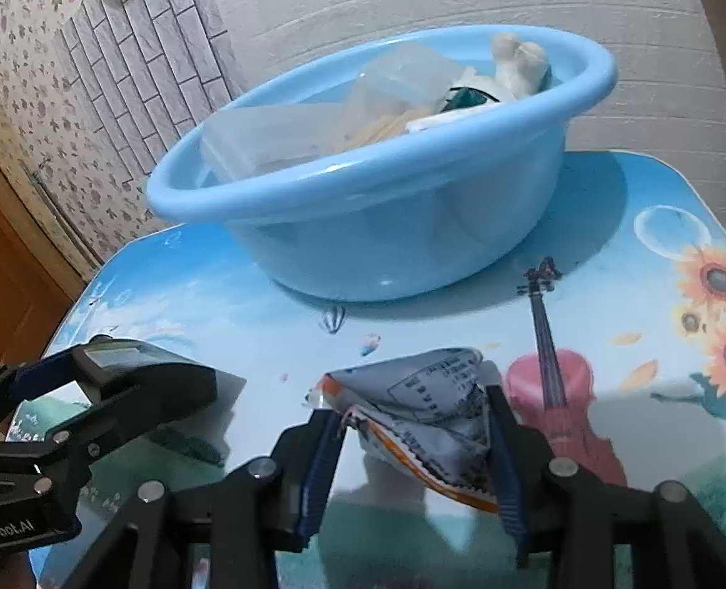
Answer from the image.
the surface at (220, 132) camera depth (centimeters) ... 17
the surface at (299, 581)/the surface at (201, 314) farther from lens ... surface at (201, 314)
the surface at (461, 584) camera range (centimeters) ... 9
